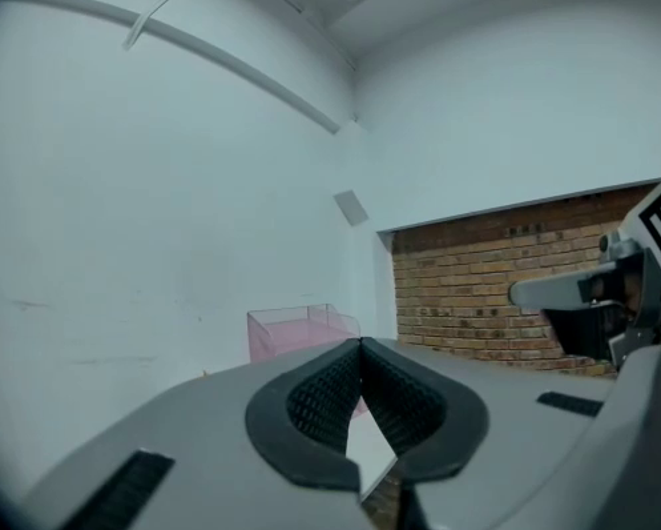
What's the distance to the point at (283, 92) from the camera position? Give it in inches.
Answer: 33.0 in
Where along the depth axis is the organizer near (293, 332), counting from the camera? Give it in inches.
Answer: 27.9 in
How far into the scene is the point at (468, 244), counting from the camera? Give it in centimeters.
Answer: 88.0 cm
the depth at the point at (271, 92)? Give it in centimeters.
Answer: 82.2 cm
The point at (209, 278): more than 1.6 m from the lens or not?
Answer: No
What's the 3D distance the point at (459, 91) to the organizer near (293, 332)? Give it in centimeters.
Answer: 144.2 cm
